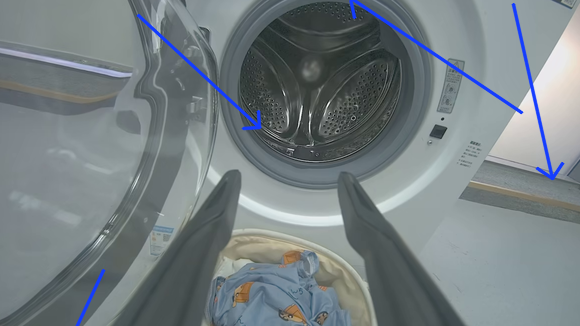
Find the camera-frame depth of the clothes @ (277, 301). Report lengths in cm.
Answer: 36.0 cm.
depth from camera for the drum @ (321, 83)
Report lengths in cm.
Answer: 64.1 cm.
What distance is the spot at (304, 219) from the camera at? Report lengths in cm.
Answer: 47.0 cm.
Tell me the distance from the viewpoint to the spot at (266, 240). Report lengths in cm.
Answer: 46.3 cm.
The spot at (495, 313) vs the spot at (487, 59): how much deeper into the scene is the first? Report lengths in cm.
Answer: 32.9 cm.
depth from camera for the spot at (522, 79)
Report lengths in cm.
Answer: 31.8 cm.
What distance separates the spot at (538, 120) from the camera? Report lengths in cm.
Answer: 117.1 cm.
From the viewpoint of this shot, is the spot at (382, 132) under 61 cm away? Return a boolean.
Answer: True
